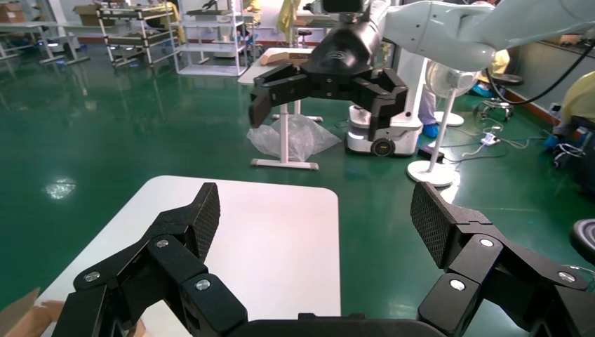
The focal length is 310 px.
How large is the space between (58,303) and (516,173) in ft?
7.86

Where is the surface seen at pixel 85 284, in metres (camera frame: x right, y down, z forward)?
(-0.063, 0.033, 0.089)

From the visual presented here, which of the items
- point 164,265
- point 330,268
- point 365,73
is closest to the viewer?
point 164,265

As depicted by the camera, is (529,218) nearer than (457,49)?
No

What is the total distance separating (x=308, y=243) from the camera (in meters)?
0.71

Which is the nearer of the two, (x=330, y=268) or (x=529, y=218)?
(x=330, y=268)

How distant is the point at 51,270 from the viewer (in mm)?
1431

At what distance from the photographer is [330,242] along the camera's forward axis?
0.71 meters

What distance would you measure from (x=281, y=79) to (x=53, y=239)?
186.6 cm

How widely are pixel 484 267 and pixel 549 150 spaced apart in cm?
288.4

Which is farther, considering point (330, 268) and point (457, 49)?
point (330, 268)

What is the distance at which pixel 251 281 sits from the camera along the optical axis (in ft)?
2.01

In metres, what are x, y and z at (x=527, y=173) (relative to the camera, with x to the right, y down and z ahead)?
(1.528, 0.005, 2.018)

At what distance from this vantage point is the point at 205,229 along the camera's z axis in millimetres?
135

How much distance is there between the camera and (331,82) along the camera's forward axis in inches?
12.33

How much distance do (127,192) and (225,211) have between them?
58.70 inches

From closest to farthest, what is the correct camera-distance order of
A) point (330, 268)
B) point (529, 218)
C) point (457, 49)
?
1. point (457, 49)
2. point (330, 268)
3. point (529, 218)

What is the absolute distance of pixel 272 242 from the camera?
0.71m

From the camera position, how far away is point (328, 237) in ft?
2.39

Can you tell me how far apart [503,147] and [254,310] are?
2.45 m

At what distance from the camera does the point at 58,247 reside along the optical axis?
155.5 cm

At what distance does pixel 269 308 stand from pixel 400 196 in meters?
1.38

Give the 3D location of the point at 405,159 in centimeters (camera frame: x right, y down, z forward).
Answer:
(74.8, -8.8, 213.5)
